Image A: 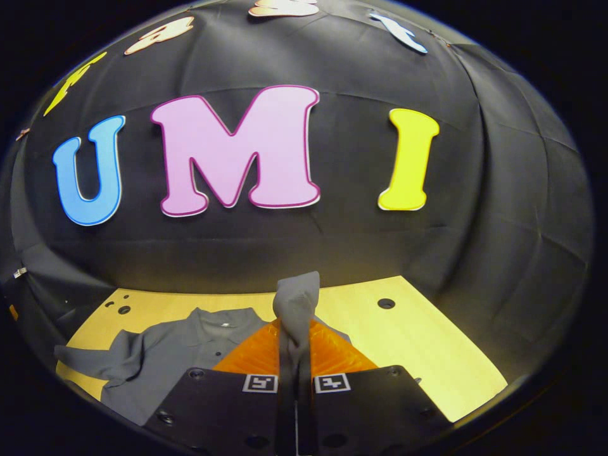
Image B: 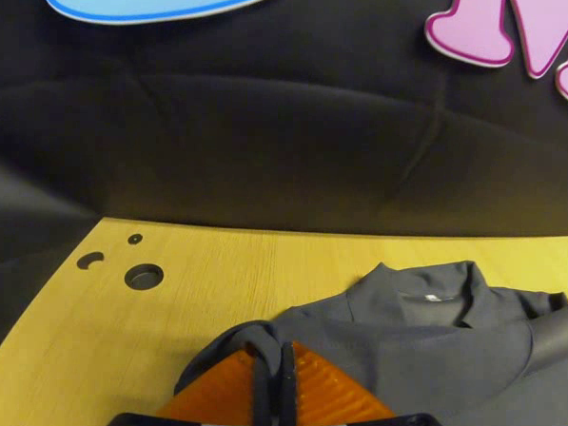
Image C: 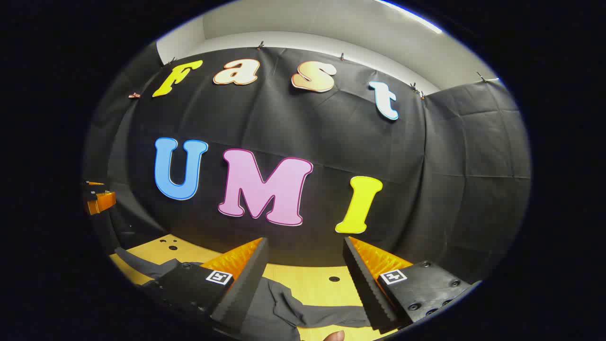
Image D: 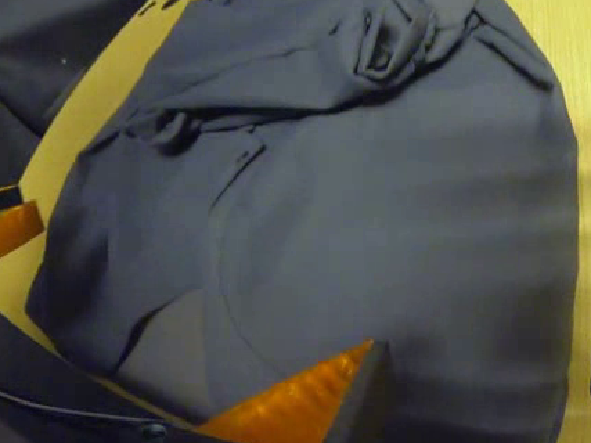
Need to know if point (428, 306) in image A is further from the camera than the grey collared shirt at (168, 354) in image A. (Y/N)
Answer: Y.
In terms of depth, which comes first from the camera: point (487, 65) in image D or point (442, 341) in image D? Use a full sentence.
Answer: Comparing point (487, 65) in image D with point (442, 341) in image D, the nearer to the camera is point (442, 341) in image D.
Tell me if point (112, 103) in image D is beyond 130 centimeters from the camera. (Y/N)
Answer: N.
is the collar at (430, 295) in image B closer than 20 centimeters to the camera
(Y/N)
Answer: N.
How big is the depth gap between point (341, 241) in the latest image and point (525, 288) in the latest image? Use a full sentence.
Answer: From the viewpoint, point (341, 241) in the latest image is farther than point (525, 288) in the latest image by approximately 6.6 centimeters.
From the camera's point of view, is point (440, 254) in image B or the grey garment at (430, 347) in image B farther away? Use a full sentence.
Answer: Of the pair the grey garment at (430, 347) in image B and point (440, 254) in image B, the one farther out is point (440, 254) in image B.
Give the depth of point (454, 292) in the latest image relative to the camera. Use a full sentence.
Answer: The estimated depth of point (454, 292) in the latest image from the camera is 20.3 centimeters.
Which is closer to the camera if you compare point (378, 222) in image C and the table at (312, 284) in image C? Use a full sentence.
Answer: For point (378, 222) in image C versus the table at (312, 284) in image C, closer to the camera is the table at (312, 284) in image C.
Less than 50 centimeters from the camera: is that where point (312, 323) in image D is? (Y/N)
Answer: Y.
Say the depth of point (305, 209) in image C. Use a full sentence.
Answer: Point (305, 209) in image C has a depth from the camera of 59.9 centimeters.
